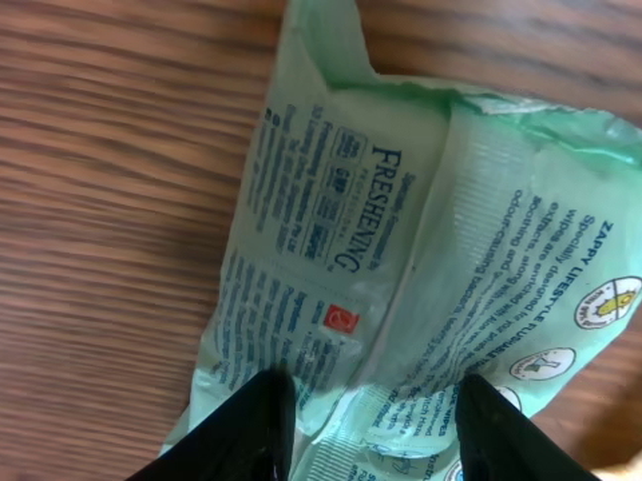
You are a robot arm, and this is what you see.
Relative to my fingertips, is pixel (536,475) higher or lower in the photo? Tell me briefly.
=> Pixel (536,475) is lower in the photo.
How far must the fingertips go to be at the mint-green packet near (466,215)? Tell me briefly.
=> It measures 4.6 centimeters.
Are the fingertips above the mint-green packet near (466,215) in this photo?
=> No.
